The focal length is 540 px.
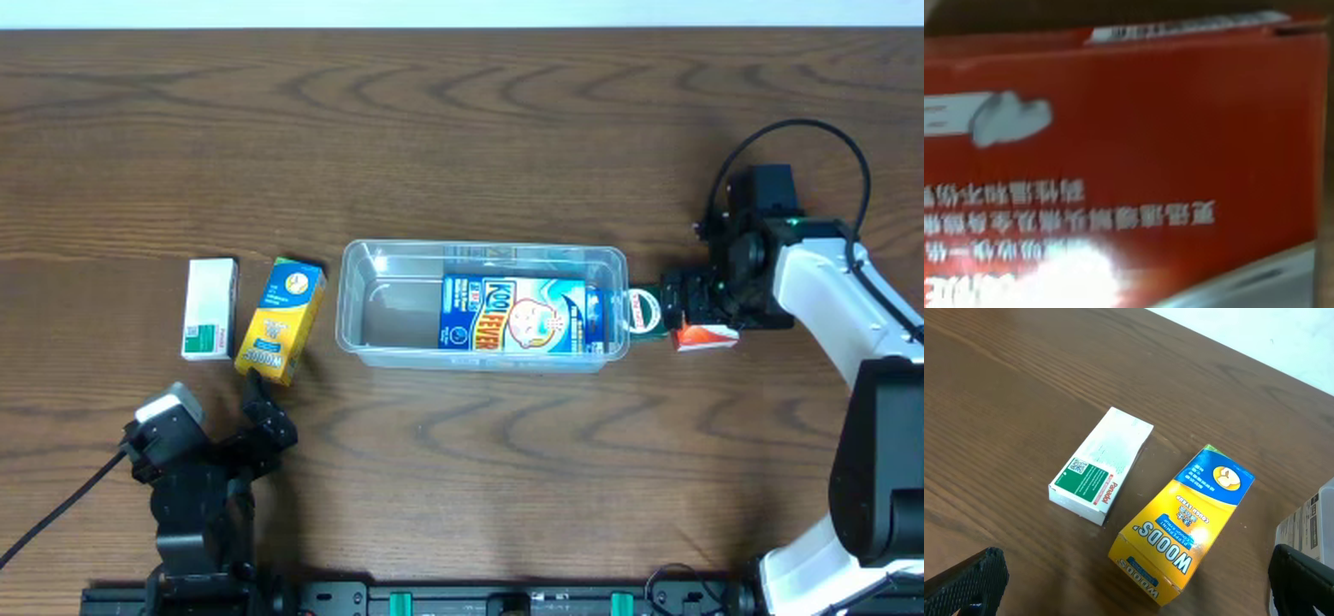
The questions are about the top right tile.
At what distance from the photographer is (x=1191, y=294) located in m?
0.086

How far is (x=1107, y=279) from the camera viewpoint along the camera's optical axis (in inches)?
3.36

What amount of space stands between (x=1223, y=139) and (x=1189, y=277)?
0.023 meters

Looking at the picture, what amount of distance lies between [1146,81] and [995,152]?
0.081ft

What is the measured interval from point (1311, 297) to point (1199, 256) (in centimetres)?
2.0

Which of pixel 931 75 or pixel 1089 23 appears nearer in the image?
pixel 931 75

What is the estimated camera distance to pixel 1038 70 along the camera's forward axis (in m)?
0.074

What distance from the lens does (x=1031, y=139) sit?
78 millimetres

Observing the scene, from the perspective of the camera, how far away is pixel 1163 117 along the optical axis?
76mm

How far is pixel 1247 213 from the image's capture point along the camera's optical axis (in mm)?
81

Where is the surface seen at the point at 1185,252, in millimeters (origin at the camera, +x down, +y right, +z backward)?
(15, 9, -84)

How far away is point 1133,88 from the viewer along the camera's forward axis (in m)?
0.075

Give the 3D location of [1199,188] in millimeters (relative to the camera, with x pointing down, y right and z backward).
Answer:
(5, 10, -80)

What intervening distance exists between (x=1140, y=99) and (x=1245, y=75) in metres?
0.015

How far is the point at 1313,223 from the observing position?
3.22 inches

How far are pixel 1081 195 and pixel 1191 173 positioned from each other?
17mm

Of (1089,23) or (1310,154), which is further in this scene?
(1089,23)

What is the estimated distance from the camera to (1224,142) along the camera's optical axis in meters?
0.077

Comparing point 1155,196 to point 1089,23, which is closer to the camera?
point 1155,196

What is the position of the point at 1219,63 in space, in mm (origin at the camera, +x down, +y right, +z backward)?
(-12, 12, -74)
